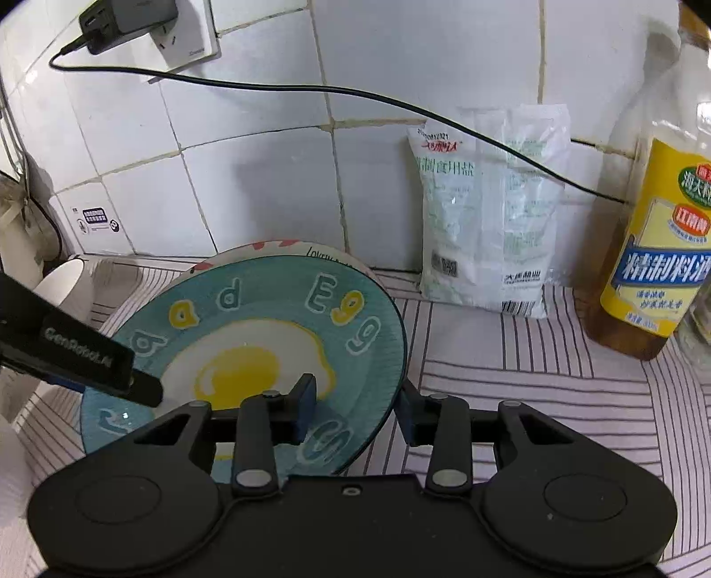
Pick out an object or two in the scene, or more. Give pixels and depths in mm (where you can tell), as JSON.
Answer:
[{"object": "yellow-labelled bottle", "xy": [658, 249]}, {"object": "white salt bag", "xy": [489, 214], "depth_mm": 185}, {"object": "black cable", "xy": [355, 93]}]

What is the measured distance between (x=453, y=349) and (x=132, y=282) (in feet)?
1.126

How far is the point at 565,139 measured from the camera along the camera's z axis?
155mm

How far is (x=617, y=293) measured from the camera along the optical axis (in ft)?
0.558

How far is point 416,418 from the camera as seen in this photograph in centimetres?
9.2

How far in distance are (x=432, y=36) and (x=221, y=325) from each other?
234 millimetres

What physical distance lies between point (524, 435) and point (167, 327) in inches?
8.55

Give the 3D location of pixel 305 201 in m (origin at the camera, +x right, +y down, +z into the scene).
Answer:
(-0.037, -0.085, 0.270)

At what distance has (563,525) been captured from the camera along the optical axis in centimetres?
3.7

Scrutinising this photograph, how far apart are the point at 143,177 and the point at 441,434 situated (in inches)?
14.02

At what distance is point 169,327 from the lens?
8.16 inches

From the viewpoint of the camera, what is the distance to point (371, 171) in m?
0.237

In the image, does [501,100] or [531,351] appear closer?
[501,100]

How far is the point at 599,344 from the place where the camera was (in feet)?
0.647

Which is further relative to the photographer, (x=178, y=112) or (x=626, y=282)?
(x=178, y=112)

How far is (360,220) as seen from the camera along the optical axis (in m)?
0.272

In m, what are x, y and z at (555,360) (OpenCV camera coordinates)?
(0.139, 0.038, 0.195)

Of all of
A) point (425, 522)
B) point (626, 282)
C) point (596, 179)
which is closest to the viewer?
point (425, 522)
